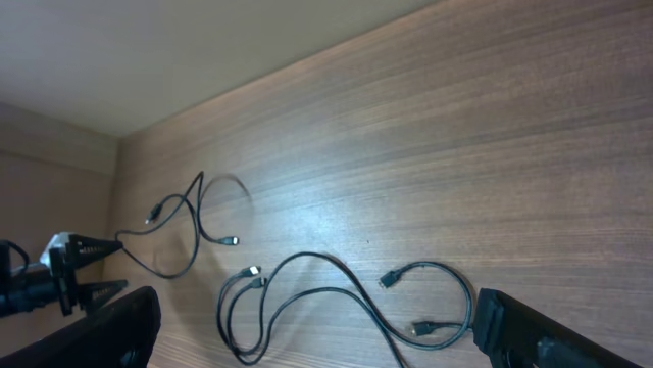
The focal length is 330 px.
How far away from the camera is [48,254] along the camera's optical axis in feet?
1.70

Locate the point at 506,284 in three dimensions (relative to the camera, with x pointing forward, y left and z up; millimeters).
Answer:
(377, -211, -116)

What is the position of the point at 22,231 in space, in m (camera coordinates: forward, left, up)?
(0.747, 0.685, -0.111)

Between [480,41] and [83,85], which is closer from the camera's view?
[480,41]

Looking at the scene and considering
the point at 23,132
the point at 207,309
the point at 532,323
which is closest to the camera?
the point at 532,323

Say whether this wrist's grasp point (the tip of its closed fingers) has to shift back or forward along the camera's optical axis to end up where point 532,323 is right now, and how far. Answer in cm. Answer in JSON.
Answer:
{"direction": "back", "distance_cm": 2.1}

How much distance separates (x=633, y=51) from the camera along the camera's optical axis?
357 mm

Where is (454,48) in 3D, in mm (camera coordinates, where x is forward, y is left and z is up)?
(466, -186, 190)

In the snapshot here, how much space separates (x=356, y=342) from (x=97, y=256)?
1.410ft

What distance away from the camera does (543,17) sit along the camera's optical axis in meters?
0.41

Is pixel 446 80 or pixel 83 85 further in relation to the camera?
pixel 83 85

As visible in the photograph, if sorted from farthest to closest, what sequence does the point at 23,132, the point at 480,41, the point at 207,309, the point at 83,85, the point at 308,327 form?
the point at 23,132
the point at 83,85
the point at 207,309
the point at 308,327
the point at 480,41

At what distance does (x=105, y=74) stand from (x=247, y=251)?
456 millimetres

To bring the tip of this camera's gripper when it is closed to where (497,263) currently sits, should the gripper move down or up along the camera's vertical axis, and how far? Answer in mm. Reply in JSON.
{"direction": "down", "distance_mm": 59}

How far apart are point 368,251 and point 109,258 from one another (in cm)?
73.9

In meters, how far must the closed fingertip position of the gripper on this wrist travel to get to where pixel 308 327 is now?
0.45

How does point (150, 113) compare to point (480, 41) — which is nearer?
point (480, 41)

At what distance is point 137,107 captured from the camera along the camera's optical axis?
0.79 m

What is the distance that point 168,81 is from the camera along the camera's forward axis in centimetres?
68.6

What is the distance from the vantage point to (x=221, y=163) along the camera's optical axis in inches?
27.12

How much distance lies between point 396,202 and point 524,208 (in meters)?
0.16

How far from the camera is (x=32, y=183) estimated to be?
30.43 inches

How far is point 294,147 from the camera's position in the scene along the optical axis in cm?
59.0

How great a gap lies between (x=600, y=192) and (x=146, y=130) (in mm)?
950

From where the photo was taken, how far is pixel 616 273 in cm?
32.9

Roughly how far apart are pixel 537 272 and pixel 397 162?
0.22m

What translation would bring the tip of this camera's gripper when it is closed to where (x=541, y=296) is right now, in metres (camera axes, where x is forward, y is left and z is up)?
(0.262, -0.238, -0.089)
